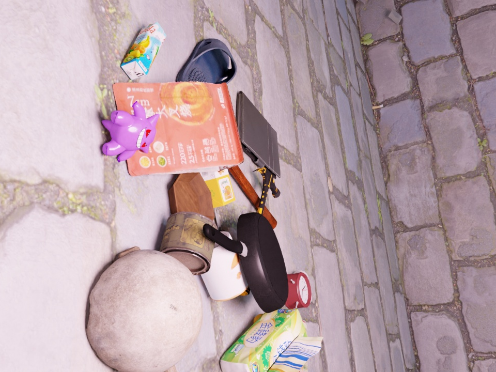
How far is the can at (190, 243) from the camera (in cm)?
80.4
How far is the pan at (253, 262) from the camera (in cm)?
88.9
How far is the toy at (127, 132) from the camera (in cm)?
74.7
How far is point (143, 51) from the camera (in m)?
0.833
